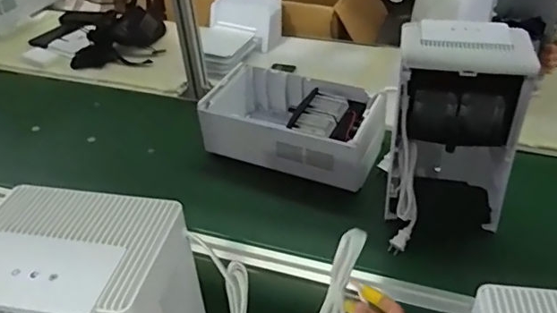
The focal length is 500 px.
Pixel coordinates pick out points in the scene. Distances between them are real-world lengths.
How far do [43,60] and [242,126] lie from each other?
2.577 ft

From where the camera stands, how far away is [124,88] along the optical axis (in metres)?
1.359

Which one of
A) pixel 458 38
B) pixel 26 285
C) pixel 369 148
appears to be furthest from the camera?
pixel 369 148

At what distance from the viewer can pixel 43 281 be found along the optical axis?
1.496 ft

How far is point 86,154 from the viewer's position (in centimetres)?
131.8

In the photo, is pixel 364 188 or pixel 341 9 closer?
pixel 364 188

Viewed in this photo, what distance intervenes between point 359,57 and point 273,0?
0.309 m

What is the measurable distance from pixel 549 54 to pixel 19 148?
128.1 centimetres

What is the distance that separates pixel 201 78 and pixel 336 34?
48.3cm

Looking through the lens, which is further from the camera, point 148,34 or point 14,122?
point 148,34

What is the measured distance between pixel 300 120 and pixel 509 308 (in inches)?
26.56

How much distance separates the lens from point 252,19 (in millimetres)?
1459

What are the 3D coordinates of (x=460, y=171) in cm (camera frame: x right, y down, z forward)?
(36.8, 2.9, 100.4)

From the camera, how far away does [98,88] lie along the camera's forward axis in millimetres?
1356

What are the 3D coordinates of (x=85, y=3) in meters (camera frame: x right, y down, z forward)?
(-0.724, -0.579, 1.891)

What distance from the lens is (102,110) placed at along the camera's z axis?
133.6cm

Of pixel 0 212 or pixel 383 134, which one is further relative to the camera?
pixel 383 134

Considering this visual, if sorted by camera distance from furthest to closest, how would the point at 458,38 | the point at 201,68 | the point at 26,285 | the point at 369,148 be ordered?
1. the point at 201,68
2. the point at 369,148
3. the point at 458,38
4. the point at 26,285

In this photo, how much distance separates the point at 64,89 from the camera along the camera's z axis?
4.426 ft

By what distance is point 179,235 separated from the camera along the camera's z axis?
0.520 metres

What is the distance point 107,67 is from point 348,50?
0.700 meters

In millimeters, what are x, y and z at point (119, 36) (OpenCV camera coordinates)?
(-473, -361, 1501)

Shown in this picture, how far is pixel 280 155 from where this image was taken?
3.367 feet
